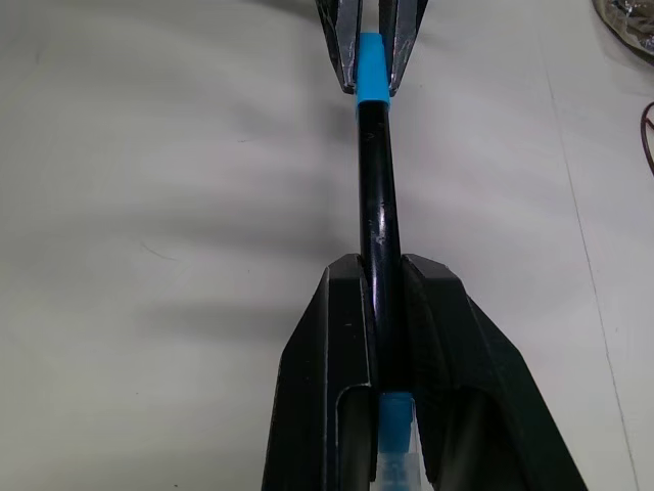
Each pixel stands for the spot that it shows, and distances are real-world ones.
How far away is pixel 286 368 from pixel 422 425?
27 mm

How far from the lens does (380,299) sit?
0.284 ft

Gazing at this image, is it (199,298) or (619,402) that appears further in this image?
(619,402)

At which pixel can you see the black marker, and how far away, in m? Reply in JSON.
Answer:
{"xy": [375, 199], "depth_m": 0.098}

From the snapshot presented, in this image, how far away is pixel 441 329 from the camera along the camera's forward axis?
0.066 m

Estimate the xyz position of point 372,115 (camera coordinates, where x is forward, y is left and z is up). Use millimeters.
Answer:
(108, -14, 35)

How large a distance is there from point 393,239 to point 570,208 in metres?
0.282

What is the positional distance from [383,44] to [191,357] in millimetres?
130

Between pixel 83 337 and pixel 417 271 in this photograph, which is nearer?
pixel 417 271

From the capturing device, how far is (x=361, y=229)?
0.322 feet

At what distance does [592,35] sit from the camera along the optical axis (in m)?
0.382

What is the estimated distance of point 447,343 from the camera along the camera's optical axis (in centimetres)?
6.4

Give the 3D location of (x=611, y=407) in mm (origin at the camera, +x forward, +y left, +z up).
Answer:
(262, -191, -107)

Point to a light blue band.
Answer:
[396, 421]

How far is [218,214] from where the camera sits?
18.1cm

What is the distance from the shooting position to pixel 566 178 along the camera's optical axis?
32.0 cm

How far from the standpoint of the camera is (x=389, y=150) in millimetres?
105

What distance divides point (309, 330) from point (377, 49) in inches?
3.48

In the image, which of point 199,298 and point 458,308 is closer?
point 458,308
